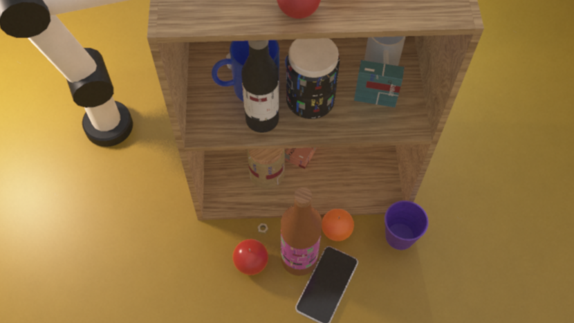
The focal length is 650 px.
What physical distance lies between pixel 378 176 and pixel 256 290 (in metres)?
0.370

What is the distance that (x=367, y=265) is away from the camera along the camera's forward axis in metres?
1.365

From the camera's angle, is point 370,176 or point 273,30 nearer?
point 273,30

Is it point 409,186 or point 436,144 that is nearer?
point 436,144

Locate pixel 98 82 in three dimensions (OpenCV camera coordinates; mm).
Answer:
(-379, -159, 1312)

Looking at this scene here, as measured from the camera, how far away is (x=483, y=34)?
5.466ft

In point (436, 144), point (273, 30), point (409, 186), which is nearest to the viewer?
point (273, 30)

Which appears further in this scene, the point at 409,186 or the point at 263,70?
the point at 409,186

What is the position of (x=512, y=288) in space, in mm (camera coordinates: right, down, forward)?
(461, 260, 1343)

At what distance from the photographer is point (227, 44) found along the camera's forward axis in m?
1.255

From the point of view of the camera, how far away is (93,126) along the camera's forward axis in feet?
4.872

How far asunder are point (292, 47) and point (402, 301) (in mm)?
581

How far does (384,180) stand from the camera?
1.449 m

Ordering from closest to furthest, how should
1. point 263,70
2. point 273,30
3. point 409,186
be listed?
1. point 273,30
2. point 263,70
3. point 409,186

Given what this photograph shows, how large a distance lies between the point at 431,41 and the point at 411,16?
0.797 ft

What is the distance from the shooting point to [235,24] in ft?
2.935

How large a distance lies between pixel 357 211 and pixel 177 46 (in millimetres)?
553

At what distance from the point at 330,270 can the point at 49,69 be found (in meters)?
0.851

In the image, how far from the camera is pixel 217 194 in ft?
4.693

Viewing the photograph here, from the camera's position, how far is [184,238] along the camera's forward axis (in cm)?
139.2

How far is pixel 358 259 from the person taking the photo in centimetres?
137.2

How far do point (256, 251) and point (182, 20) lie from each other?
1.845 ft

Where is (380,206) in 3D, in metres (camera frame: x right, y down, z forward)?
(0.203, 0.097, 1.418)
